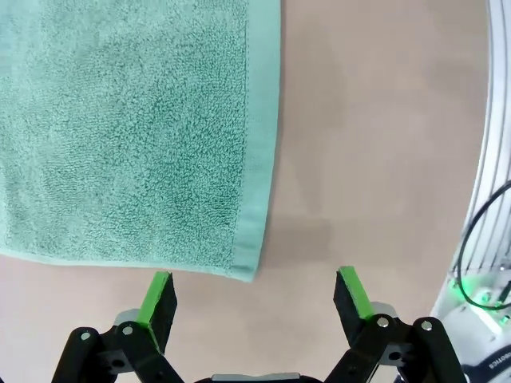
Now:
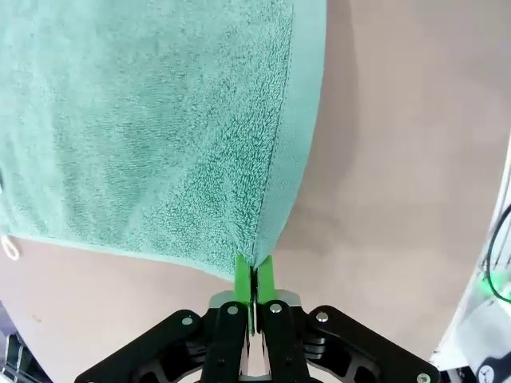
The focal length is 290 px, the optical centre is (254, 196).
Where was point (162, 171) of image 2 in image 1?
[102, 172]
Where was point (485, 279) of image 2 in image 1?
[456, 285]
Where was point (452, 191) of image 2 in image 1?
[420, 192]
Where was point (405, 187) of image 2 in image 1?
[367, 188]
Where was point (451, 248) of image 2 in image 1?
[421, 254]
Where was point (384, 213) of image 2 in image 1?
[344, 217]
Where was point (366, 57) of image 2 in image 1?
[322, 43]
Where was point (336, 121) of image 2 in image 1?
[287, 114]
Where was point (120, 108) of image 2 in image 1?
[58, 104]
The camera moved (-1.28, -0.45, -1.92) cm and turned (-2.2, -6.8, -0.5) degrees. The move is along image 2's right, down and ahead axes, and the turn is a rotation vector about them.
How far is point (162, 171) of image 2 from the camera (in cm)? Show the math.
Match in image 1: (102, 172)
Lens distortion: too large to triangulate
Estimated depth: about 18.9 cm
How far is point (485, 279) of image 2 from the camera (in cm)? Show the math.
Match in image 1: (456, 285)
Lens distortion: too large to triangulate
Estimated depth: about 33.2 cm
